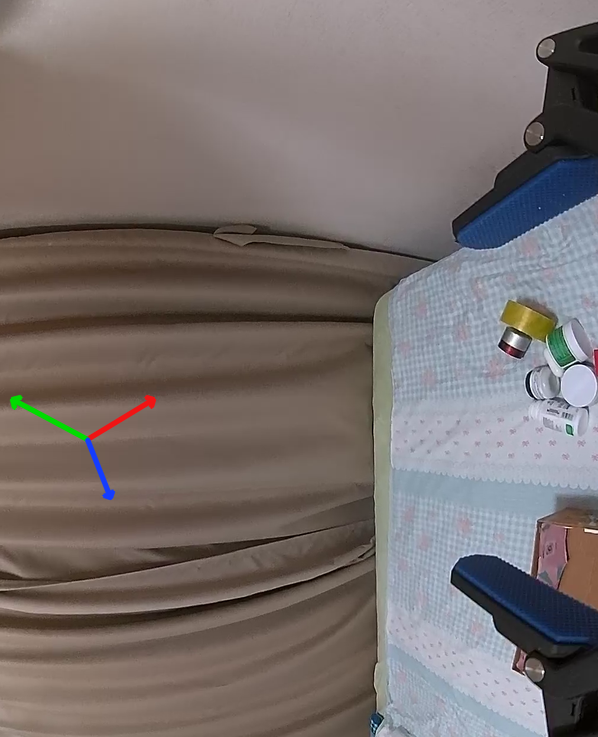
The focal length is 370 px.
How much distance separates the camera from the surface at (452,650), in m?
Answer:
0.638 meters
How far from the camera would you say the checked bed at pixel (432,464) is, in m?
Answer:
0.798 meters
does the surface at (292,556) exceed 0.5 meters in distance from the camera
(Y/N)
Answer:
Y
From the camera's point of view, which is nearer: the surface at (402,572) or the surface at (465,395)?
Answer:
the surface at (465,395)
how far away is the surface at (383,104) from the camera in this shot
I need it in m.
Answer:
0.521 meters
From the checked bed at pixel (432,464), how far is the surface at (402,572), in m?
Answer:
0.343 meters
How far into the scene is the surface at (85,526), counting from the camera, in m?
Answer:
0.758 meters
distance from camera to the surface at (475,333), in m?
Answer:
0.700 meters
